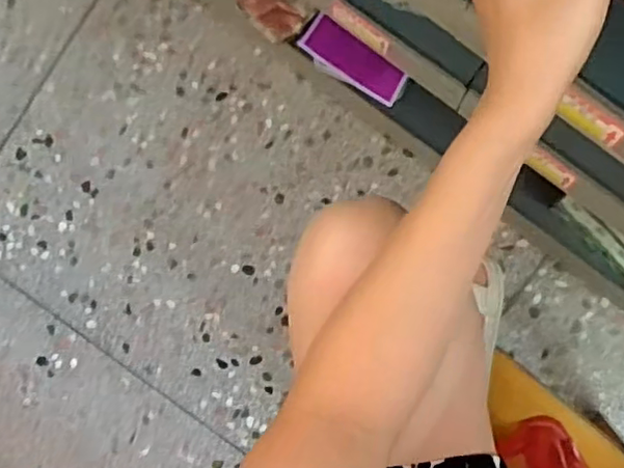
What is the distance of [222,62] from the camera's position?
1.382 m

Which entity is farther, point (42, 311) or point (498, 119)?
point (42, 311)

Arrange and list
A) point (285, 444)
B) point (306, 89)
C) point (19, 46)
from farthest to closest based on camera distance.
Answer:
point (19, 46) > point (306, 89) > point (285, 444)

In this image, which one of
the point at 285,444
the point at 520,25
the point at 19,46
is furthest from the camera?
the point at 19,46

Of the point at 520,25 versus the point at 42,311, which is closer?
the point at 520,25

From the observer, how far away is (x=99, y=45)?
1450mm

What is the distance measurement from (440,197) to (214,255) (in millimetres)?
1050

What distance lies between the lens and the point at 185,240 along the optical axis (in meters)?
1.374

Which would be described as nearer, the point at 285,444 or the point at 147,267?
the point at 285,444

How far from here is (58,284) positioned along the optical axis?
4.747 feet

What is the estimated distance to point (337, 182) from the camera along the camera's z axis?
1317mm

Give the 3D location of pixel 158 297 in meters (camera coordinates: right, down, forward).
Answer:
(-0.311, 0.139, 1.393)

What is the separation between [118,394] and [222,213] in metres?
0.442

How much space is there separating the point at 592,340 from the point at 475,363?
0.842 m

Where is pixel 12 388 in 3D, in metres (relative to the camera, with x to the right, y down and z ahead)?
(-0.627, 0.339, 1.454)

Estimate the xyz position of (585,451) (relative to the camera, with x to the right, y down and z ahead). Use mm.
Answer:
(374, 299, 805)

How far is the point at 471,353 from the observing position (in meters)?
0.449

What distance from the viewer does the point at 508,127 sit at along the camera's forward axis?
328mm

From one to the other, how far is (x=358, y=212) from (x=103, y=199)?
1081 millimetres

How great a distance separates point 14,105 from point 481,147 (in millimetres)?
1386

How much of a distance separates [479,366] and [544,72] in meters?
0.239

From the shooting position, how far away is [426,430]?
43.3 centimetres

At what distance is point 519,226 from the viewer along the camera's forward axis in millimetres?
1224
